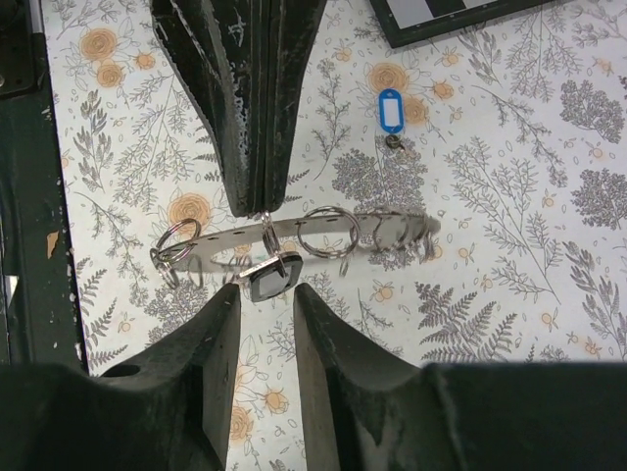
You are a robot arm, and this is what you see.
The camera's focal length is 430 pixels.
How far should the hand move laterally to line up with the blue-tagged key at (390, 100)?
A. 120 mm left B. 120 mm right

B.

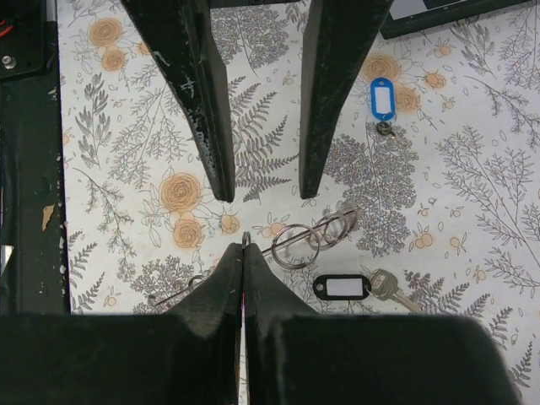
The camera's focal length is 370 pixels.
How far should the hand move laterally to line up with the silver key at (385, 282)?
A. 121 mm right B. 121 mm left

A.

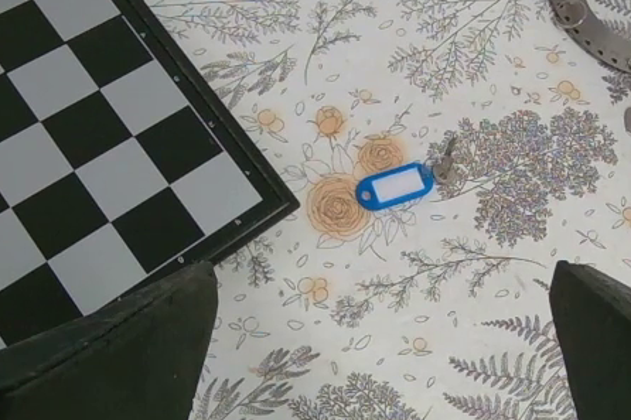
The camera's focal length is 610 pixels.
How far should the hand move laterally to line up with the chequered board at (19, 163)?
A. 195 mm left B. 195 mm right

A.

